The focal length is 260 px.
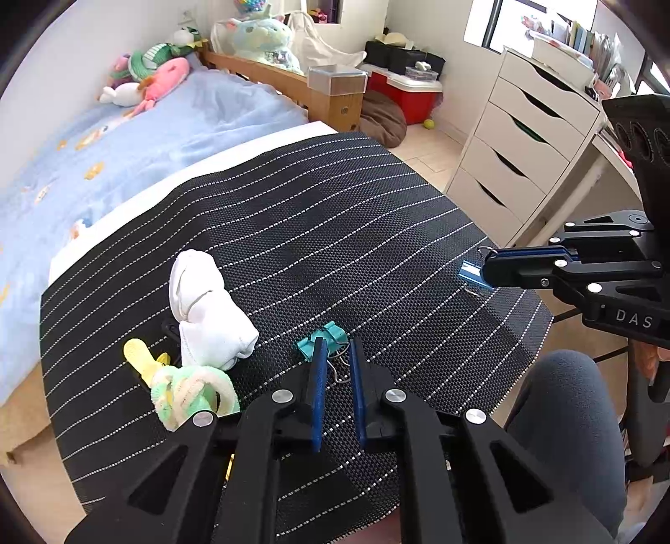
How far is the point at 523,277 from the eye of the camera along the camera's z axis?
112mm

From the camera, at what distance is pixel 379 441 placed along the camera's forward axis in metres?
0.066

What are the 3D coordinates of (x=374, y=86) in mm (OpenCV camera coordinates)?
(201, -1102, 1124)

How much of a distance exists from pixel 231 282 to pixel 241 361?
2.09 inches

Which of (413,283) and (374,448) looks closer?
(374,448)

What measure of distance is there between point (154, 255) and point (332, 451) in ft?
0.623

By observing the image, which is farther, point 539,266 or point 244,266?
point 244,266

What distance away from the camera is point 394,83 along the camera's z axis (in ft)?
3.340

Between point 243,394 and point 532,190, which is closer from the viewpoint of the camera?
point 243,394

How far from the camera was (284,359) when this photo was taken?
0.456 ft

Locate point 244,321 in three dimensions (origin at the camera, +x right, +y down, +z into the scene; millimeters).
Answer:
(-48, 19, 125)

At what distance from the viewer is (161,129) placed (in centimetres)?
42.1

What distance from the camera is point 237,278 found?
16.1cm

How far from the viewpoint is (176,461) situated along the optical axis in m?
0.048

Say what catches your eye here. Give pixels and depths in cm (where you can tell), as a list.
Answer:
- bed [105,137]
- black striped mat [293,234]: 18.6 cm
- white rolled sock [205,309]: 11.6 cm
- teal binder clip [334,334]: 14.3 cm

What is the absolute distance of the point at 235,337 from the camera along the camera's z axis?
0.386ft

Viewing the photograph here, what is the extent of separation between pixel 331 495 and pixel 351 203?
0.207 meters

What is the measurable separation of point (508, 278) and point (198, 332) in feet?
0.553
